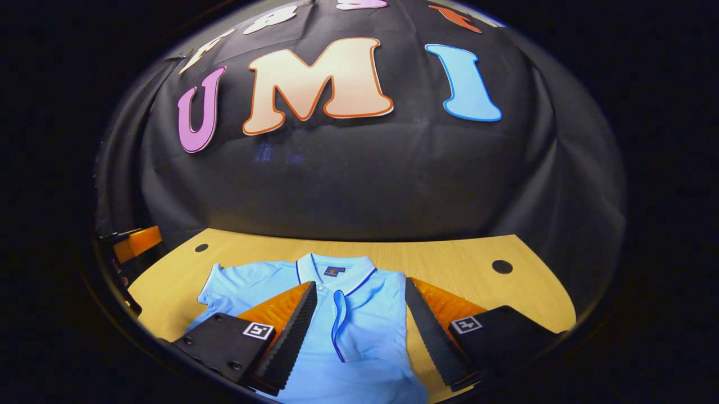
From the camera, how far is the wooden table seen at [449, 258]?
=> 36.1 cm
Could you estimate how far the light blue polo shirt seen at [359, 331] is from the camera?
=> 20.5 cm
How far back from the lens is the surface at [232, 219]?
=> 46.1 cm
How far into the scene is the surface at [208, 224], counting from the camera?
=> 49.1 cm
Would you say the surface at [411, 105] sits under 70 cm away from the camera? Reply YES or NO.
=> YES
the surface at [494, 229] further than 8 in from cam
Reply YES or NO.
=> YES
